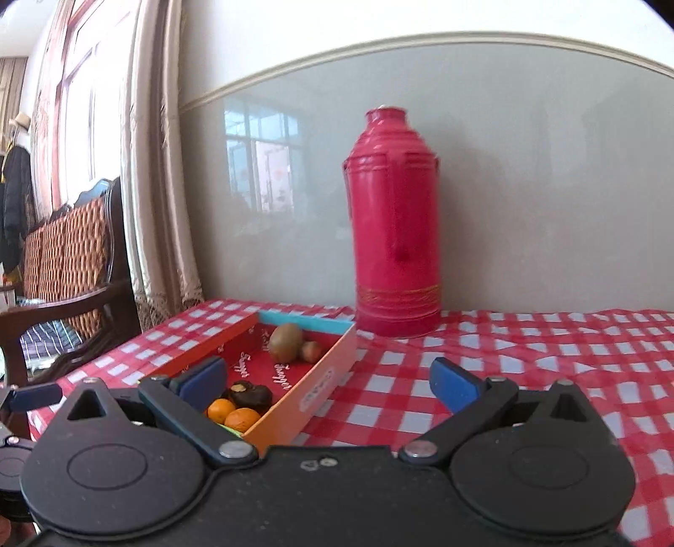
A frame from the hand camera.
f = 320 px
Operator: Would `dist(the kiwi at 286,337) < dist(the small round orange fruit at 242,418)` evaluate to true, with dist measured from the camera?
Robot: no
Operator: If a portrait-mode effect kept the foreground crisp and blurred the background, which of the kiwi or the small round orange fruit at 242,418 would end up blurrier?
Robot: the kiwi
